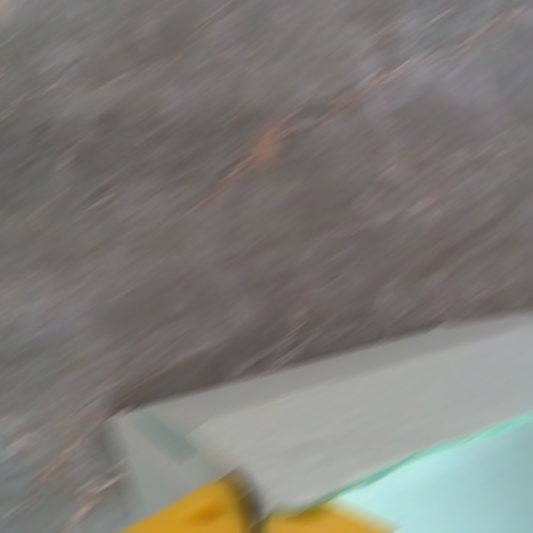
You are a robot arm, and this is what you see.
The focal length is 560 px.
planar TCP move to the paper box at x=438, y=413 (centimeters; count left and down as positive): [-3.3, -1.2]
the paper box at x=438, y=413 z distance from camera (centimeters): 9.8
